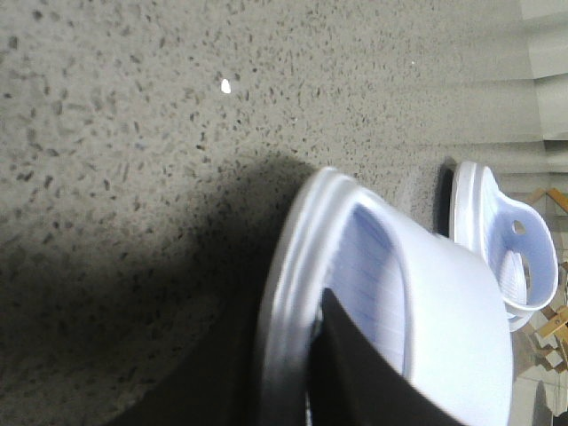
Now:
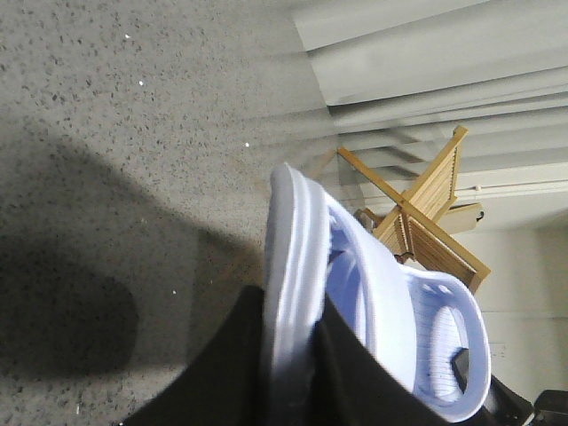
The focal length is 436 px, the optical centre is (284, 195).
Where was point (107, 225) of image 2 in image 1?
hidden
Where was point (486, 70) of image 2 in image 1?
out of view
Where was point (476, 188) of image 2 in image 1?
out of view
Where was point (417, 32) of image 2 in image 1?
out of view
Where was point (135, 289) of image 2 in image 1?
hidden
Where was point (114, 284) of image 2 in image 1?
hidden
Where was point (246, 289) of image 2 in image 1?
on the gripper
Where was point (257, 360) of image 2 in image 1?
on the gripper
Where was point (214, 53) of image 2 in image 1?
[462, 82]
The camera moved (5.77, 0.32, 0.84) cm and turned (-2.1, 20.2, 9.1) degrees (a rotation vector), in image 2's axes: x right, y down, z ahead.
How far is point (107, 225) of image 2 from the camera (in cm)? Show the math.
In image 1: hidden, so can't triangulate
Estimated depth ≈ 23.4 cm
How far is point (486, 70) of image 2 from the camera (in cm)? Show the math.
In image 1: out of view, so can't triangulate
Estimated depth ≈ 86.1 cm
